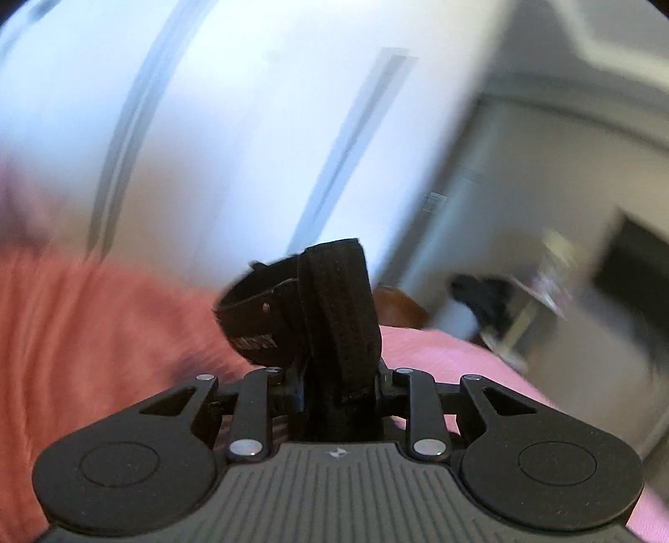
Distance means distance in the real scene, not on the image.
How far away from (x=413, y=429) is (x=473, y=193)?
2866mm

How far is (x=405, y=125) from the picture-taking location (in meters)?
1.348

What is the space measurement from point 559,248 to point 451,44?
1398 mm

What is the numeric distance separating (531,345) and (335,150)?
1805 mm

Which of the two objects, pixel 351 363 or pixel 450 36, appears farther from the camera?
pixel 450 36

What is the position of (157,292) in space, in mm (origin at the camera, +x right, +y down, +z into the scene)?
(-227, 5, 355)

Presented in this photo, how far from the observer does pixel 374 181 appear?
1.433 meters

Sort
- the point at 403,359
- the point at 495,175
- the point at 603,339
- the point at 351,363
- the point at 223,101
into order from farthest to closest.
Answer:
the point at 495,175 → the point at 603,339 → the point at 223,101 → the point at 403,359 → the point at 351,363

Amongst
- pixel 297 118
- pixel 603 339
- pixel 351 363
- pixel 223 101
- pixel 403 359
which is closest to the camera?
pixel 351 363

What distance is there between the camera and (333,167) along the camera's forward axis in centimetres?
130.0

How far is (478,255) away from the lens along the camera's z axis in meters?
2.387

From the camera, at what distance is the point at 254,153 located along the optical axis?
1.114 metres

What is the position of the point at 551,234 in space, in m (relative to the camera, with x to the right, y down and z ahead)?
(1.425, -0.360, 1.715)

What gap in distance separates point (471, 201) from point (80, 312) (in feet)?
9.222

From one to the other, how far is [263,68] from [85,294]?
1.078m

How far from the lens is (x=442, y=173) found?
2816 mm

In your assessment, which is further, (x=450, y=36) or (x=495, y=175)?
(x=495, y=175)

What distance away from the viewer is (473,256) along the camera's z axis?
2.417 m

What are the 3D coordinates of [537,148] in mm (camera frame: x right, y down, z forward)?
(1666, -1159, 2043)

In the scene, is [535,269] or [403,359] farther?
[535,269]

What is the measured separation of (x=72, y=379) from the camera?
0.600 ft

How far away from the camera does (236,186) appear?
1148 mm

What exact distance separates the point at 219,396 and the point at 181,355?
0.772ft
